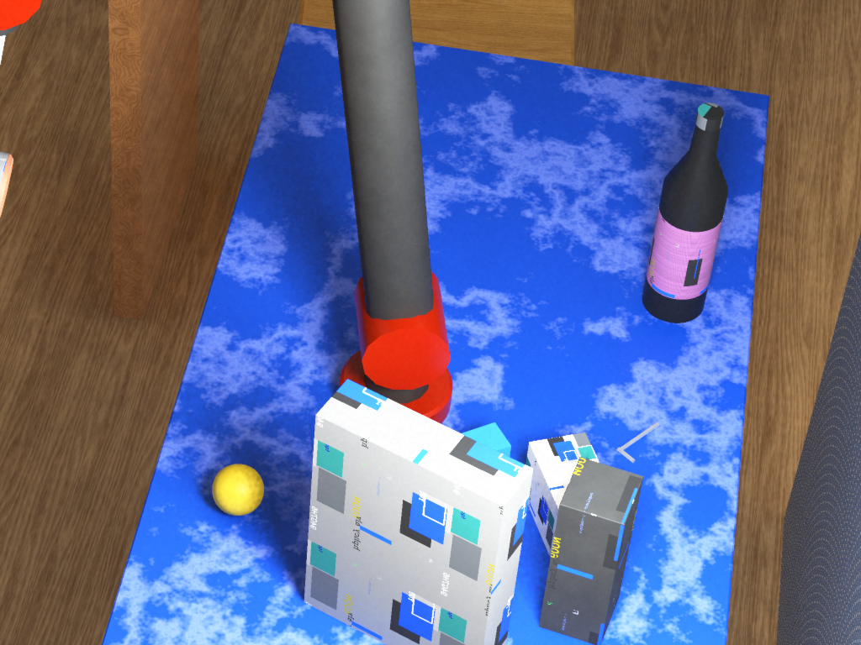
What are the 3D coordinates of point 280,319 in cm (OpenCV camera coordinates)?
(-17.8, -0.3, 297.4)

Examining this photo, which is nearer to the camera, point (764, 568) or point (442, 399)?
point (442, 399)

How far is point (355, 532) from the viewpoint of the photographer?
2.552 m

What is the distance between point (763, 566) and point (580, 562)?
4.362ft

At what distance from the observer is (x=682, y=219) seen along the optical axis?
2905 mm

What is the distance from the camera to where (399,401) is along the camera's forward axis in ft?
9.322

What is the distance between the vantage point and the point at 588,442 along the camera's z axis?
276.0 cm

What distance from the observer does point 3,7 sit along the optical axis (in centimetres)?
238.0

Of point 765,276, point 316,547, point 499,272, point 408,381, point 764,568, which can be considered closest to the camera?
point 316,547

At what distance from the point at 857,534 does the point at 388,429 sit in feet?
2.666

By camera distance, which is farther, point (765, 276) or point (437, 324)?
point (765, 276)

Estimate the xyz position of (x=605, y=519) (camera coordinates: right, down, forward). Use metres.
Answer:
(0.176, 0.198, 2.527)

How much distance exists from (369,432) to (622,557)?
331 mm

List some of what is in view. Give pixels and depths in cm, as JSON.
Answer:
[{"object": "ball", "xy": [238, 490], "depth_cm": 271.6}, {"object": "hex key", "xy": [633, 441], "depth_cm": 287.2}]

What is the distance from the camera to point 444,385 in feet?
9.413

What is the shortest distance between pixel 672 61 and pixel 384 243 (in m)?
2.152

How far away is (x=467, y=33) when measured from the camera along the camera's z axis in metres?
3.994

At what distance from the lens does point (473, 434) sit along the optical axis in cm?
279.6
